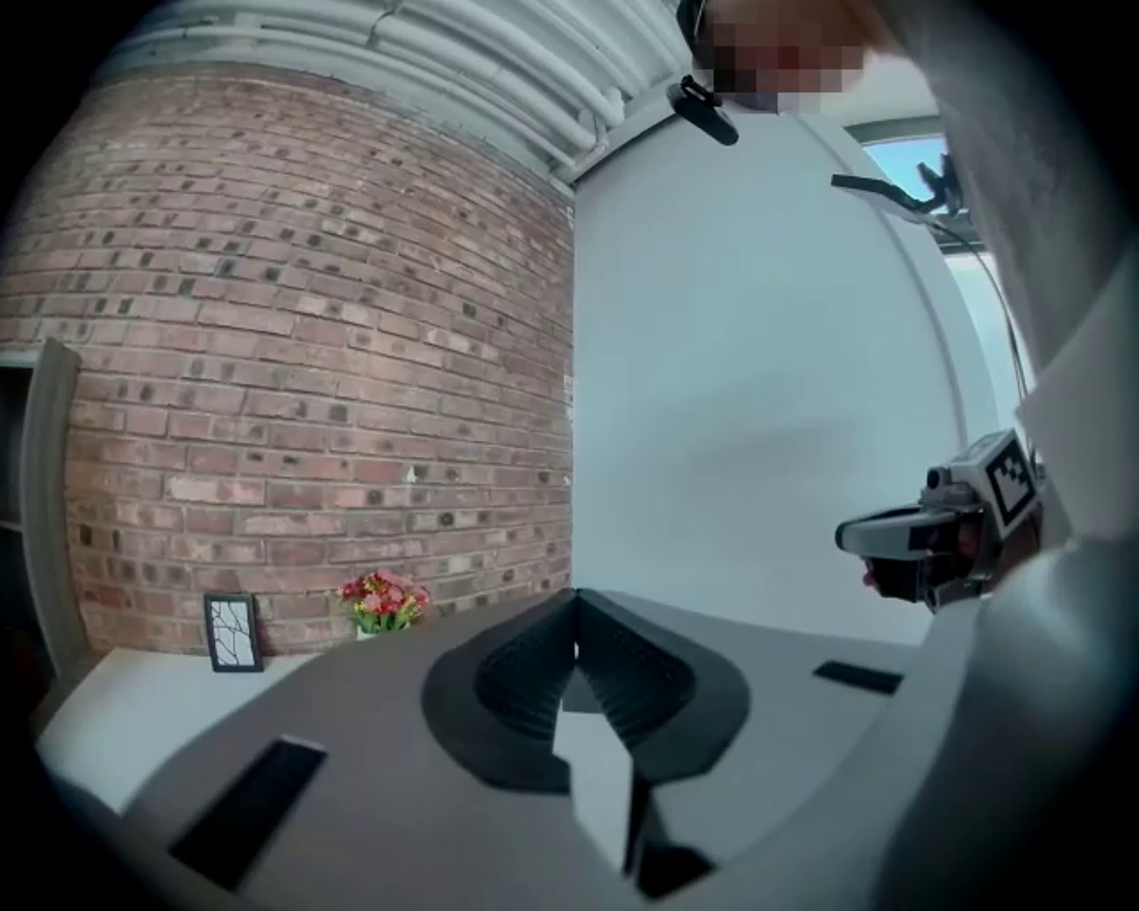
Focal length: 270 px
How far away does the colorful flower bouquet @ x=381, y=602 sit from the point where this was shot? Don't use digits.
forty-two centimetres
